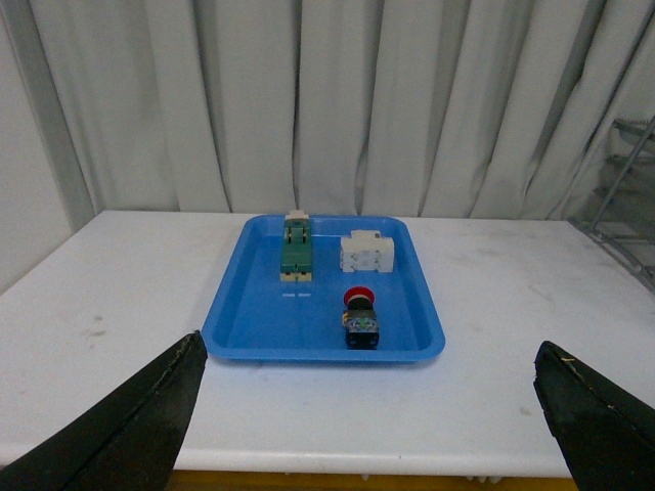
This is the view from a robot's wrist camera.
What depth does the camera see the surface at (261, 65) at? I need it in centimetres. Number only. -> 59.5
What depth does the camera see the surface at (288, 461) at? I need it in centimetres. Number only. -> 35.0
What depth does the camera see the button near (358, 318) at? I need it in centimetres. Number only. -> 45.8
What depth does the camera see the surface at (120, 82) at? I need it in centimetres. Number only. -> 62.3
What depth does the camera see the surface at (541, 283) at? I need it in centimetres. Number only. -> 58.1
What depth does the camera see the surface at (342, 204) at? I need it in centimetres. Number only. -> 71.9
